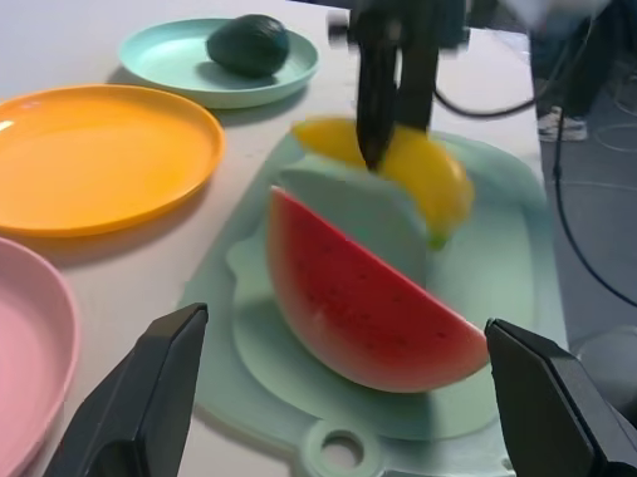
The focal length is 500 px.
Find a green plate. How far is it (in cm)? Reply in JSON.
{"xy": [160, 53], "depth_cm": 52.3}
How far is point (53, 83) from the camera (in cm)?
46.6
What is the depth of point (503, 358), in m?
0.12
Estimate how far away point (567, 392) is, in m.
0.09
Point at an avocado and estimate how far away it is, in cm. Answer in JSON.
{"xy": [249, 43], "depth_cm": 47.7}
